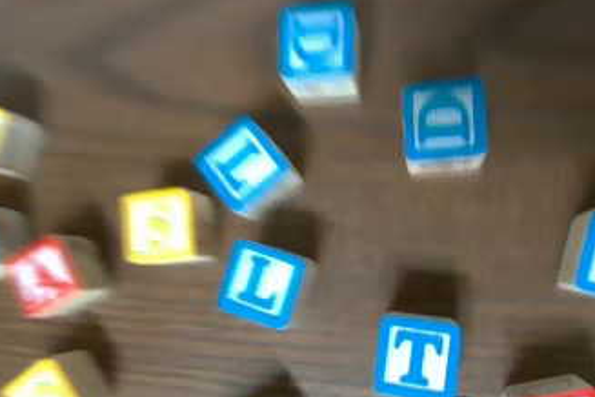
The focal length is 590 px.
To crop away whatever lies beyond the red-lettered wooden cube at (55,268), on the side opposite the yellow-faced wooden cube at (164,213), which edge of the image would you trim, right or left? left
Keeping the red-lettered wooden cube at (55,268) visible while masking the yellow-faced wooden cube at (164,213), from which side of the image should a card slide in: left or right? right
